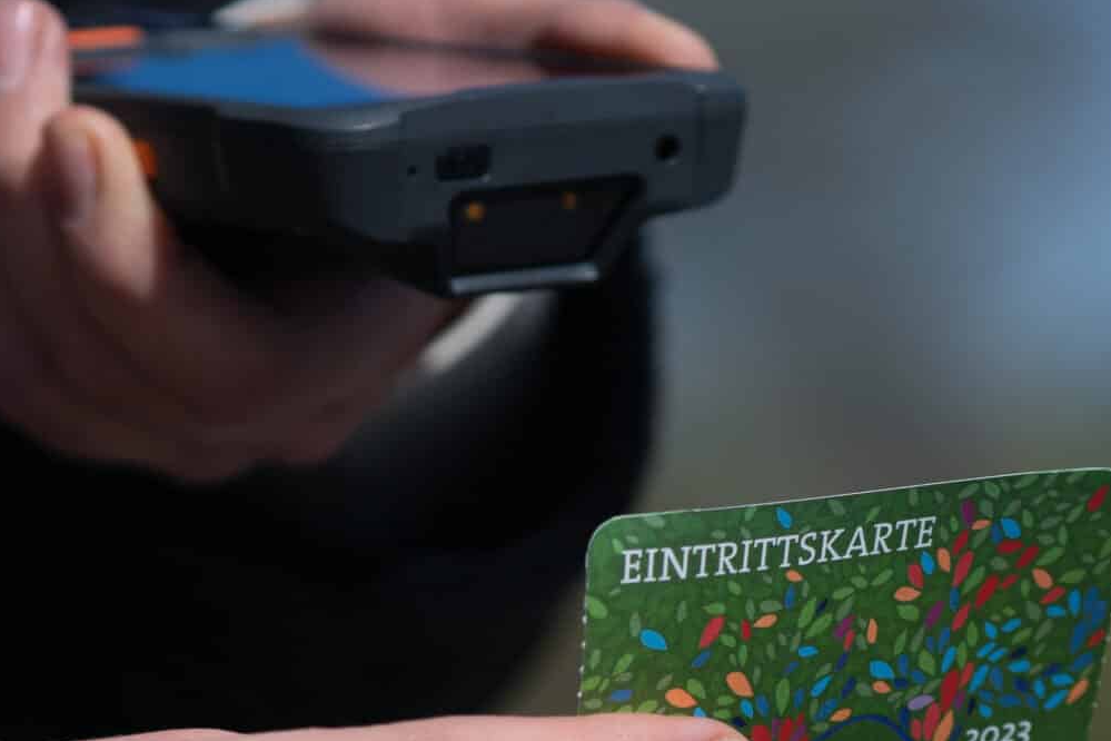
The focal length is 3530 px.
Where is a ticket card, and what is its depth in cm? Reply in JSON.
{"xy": [874, 642], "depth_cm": 55.0}
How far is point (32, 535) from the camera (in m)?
0.713
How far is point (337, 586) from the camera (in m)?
0.723
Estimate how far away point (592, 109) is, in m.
0.596
